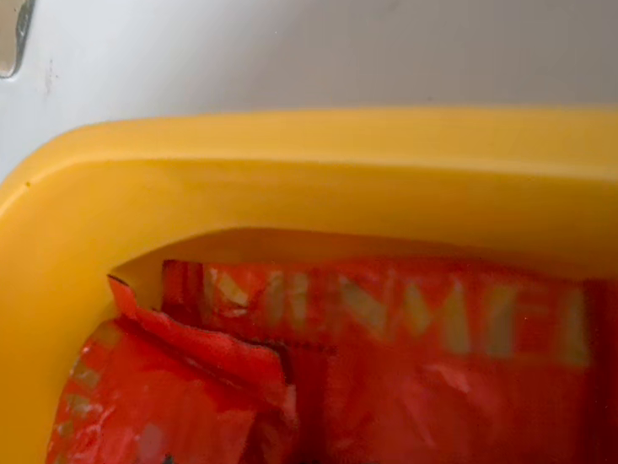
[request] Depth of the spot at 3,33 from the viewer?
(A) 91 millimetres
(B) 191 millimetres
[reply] B
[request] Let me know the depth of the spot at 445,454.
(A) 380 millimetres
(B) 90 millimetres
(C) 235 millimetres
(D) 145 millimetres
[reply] B
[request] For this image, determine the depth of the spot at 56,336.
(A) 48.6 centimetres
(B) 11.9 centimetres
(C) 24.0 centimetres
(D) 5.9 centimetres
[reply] B
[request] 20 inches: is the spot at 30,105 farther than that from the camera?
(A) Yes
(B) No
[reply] B
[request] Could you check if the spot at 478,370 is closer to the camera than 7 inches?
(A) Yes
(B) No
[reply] A
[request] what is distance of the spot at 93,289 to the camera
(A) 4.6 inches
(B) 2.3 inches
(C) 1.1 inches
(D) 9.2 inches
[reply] A
